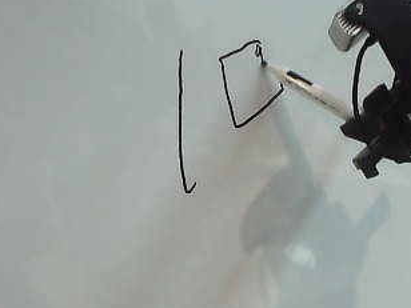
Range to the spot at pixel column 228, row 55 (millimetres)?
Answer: Estimated at 581mm.
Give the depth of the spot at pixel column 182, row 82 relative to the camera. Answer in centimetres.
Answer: Close to 57.0cm.
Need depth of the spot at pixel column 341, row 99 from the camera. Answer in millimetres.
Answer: 615mm or so.
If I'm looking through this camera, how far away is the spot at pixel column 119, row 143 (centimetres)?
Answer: I'd estimate 55.6cm.
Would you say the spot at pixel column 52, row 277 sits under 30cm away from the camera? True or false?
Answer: false
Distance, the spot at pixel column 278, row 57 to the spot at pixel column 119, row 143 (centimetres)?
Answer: Best guess: 17.4cm.
